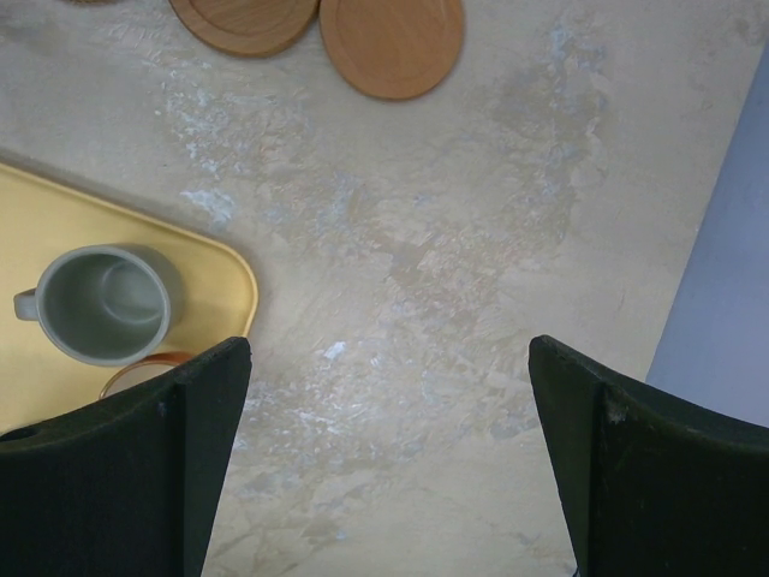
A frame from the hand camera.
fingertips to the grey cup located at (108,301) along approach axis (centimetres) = 9.8
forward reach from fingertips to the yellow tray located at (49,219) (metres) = 0.132
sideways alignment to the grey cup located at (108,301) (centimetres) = left 17.5
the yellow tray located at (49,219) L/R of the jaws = left
